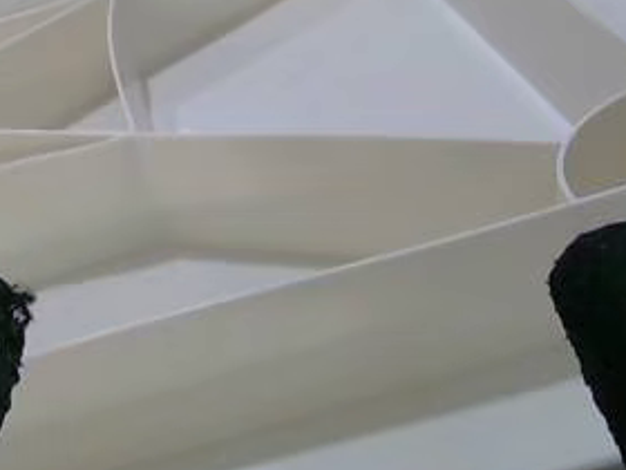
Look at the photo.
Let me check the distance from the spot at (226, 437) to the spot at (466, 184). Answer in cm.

Approx. 6.4 cm

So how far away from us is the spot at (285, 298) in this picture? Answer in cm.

Approx. 14.5 cm

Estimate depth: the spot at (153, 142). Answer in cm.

Approx. 20.0 cm

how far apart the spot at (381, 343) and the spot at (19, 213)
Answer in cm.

Approx. 10.0 cm

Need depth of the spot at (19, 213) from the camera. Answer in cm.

Approx. 20.7 cm

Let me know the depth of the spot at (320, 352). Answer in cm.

Approx. 15.0 cm

